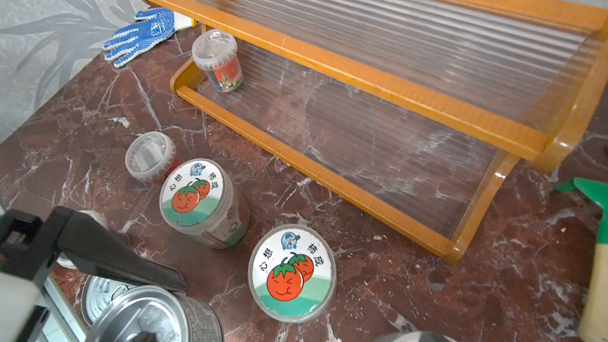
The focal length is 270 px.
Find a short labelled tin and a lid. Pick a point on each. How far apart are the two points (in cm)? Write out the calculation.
Short labelled tin: pixel (146, 309), depth ~ 18.6 cm
Lid: pixel (291, 275), depth ~ 25.2 cm
Gap across the image ~ 10.1 cm
Depth gap = 25.2 - 18.6 = 6.6 cm
Total distance = sqrt(gap across the image**2 + depth gap**2) = sqrt(10.1**2 + 6.6**2) = 12.1 cm
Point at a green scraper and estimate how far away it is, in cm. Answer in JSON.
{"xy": [598, 191], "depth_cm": 27.2}
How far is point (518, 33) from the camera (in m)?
0.229
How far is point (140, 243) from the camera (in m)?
0.397
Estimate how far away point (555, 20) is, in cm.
22.3
